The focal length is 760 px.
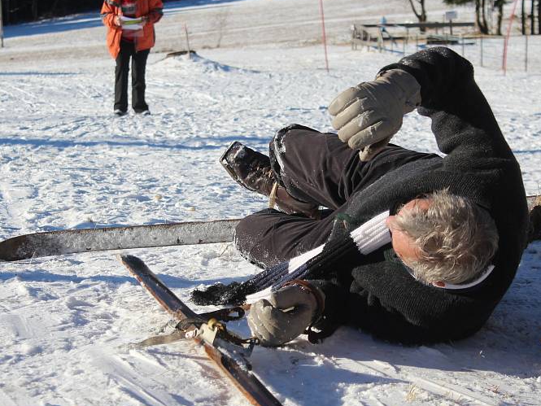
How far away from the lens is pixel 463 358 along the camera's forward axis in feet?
8.22

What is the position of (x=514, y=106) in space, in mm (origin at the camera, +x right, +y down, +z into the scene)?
(3150, -1250, 9760)

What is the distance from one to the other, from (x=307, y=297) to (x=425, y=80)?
2.70ft

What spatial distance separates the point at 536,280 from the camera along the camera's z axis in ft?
10.9

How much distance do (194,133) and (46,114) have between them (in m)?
2.13

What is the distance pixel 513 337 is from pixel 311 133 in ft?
4.06

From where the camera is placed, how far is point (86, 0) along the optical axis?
36.7m

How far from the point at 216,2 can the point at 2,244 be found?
34.6 m

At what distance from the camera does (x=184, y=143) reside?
707 centimetres

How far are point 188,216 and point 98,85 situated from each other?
7.54 meters

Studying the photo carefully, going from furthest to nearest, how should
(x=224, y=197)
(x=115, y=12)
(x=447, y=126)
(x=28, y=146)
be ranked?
(x=115, y=12) > (x=28, y=146) > (x=224, y=197) > (x=447, y=126)

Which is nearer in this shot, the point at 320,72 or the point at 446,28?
the point at 320,72

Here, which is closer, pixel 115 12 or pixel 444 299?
pixel 444 299

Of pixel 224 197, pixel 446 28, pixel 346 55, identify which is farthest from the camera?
pixel 446 28

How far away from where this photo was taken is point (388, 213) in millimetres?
2486

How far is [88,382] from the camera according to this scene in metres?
2.25

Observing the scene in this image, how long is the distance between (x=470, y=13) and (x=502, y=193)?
31148 mm

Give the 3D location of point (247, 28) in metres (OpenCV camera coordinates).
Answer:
(-0.84, -6.42, 28.05)

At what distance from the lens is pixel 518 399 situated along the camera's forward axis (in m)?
2.23

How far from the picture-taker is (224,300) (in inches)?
114

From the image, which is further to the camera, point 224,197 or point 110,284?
point 224,197

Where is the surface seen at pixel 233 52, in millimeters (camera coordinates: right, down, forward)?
(-1008, -4056, 20503)

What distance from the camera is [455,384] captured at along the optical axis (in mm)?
2302
